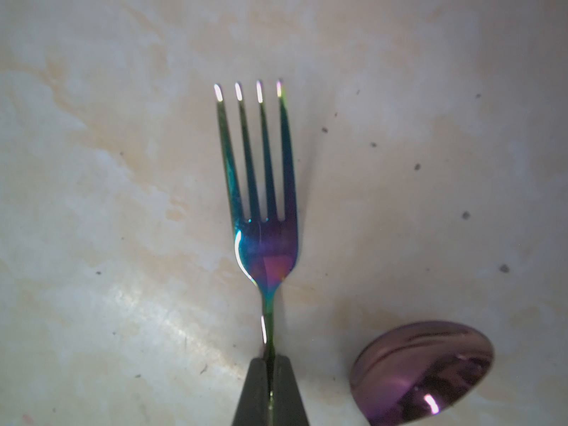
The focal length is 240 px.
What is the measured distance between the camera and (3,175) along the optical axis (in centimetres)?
8.9

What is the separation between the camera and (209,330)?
0.09 meters

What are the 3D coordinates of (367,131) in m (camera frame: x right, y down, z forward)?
(0.029, -0.026, 0.084)

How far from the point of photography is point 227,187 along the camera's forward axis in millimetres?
87

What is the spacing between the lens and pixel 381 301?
90 mm

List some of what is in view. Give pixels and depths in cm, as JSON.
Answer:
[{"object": "purple spoon", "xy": [423, 372], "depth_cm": 8.5}, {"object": "iridescent fork", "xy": [263, 222], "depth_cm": 8.5}, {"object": "marble tabletop", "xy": [84, 184], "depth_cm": 8.8}]

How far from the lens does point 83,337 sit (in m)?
0.10

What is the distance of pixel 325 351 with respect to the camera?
0.09 m

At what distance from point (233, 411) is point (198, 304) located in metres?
0.05

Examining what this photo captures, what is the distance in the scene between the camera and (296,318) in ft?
0.30

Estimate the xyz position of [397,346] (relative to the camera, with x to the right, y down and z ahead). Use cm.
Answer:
(4.1, 4.6, 8.8)

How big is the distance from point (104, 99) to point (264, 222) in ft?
0.23

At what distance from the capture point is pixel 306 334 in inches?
3.64

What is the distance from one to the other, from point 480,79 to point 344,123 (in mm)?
44

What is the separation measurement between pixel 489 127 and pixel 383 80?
3.8 centimetres
